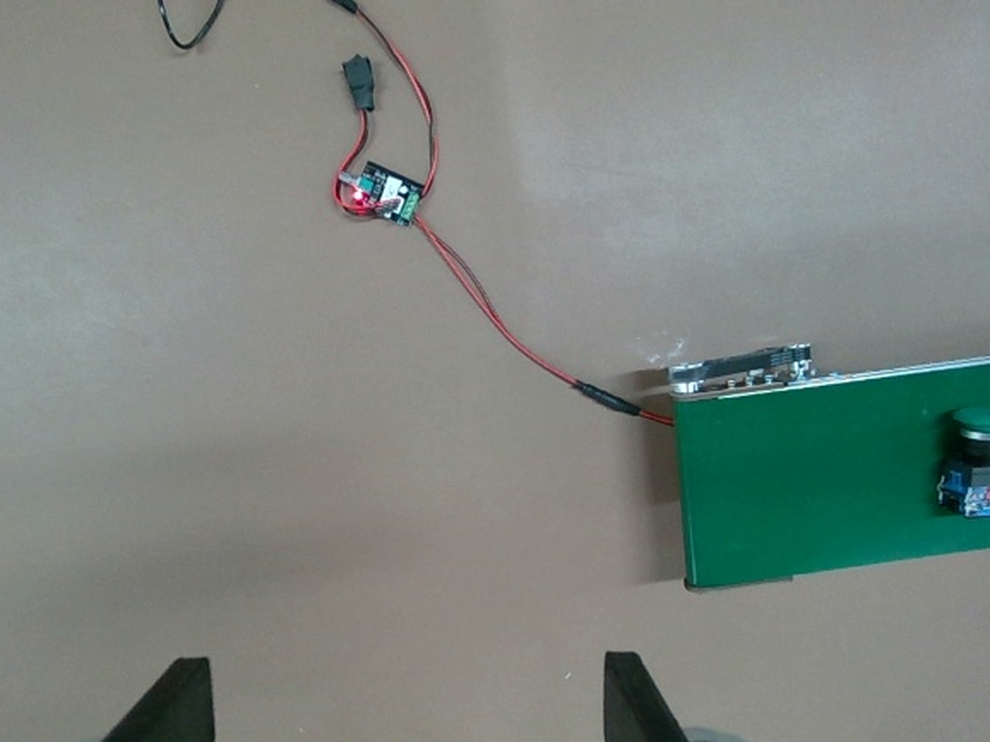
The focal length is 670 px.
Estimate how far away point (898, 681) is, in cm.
61.0
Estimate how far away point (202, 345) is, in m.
0.55
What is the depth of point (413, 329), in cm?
55.0
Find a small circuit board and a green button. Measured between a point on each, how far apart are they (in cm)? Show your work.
Small circuit board: pixel (386, 187), depth ≈ 52.1 cm
Green button: pixel (968, 415), depth ≈ 49.2 cm
Difference in the image plane ≈ 47.4 cm
Depth difference = 52.1 - 49.2 = 2.9 cm
Straight-line distance = √(difference in the image plane² + depth difference²) = √(47.4² + 2.9²) = 47.5 cm
